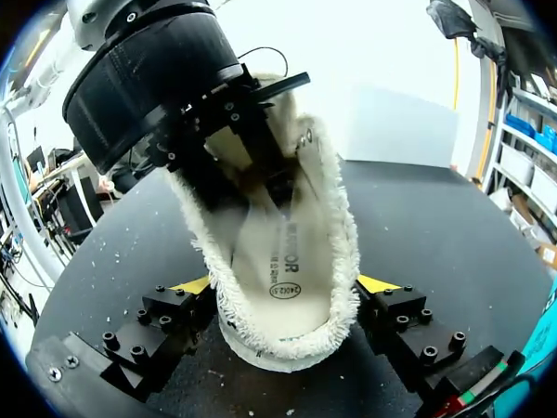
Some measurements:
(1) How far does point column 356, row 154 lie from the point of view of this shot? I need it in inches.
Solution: I'd estimate 12.8 inches.
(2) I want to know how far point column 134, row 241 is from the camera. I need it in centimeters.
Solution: Depth: 16.6 centimeters.
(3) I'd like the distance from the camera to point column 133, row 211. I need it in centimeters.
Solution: Close to 21.5 centimeters.
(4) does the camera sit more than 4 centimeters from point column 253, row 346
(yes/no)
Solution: yes
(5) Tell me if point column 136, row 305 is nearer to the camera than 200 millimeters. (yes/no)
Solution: yes
